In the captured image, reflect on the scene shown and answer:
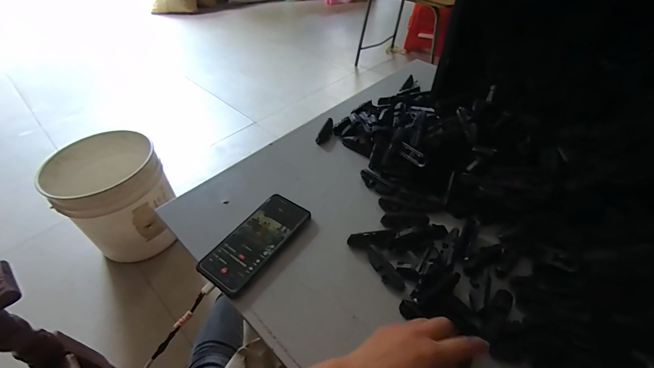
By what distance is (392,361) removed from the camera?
11.44 inches

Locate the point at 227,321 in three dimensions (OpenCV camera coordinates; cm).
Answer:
(-24.3, 33.5, 76.6)

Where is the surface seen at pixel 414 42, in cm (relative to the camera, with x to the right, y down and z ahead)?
(65.9, -106.7, 236.1)

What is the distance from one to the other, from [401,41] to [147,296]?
227.9 centimetres

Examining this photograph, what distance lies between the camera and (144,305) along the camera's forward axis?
1.134 metres

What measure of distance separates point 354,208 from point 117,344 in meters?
1.128

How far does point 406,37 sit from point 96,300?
2413 millimetres

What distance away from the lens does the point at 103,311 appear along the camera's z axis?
3.668 ft

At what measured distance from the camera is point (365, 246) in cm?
45.5

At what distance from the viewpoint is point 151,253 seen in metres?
1.111

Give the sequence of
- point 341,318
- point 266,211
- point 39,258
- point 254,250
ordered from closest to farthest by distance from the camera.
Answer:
1. point 341,318
2. point 254,250
3. point 266,211
4. point 39,258

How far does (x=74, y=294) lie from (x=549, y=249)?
1.378 metres

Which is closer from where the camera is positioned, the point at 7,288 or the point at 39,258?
the point at 7,288

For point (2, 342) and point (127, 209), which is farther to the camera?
point (127, 209)

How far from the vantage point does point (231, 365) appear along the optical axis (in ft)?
1.403

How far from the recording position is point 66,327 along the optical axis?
1074 millimetres

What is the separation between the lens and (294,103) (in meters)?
2.083

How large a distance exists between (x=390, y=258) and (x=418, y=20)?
2.307 m

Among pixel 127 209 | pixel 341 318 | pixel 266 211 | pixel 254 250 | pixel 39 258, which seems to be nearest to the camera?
pixel 341 318

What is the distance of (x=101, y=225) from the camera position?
3.200ft

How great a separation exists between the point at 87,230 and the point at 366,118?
93.3cm

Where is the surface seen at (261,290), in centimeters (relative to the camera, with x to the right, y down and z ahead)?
(-8.8, 14.3, 42.1)
